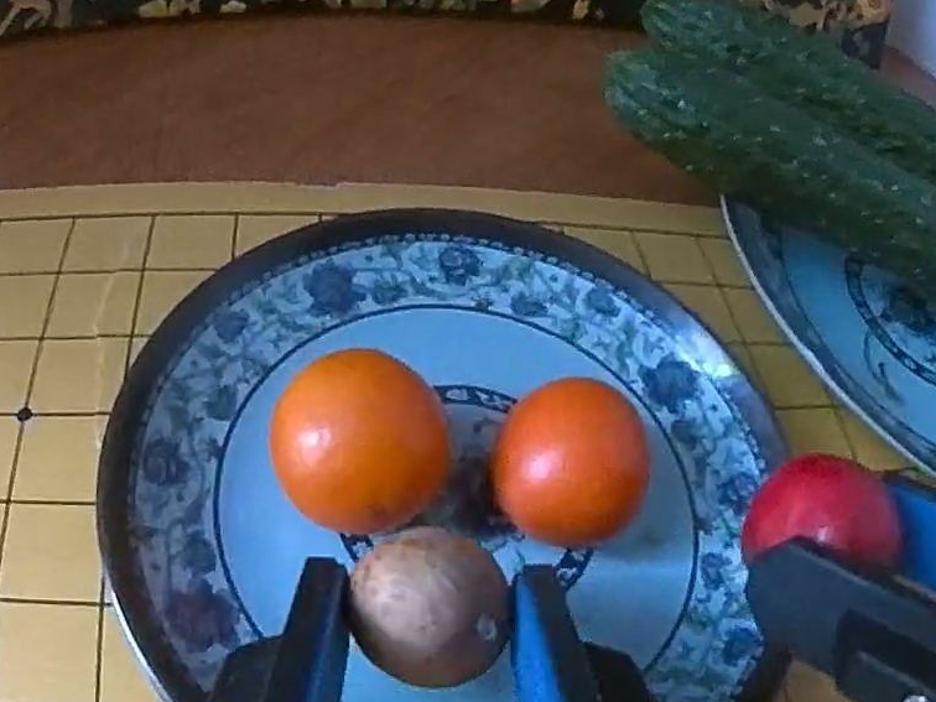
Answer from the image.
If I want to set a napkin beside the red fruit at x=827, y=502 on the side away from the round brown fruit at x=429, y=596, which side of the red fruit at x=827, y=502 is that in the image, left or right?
right
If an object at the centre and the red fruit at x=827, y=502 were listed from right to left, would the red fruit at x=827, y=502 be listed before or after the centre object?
before
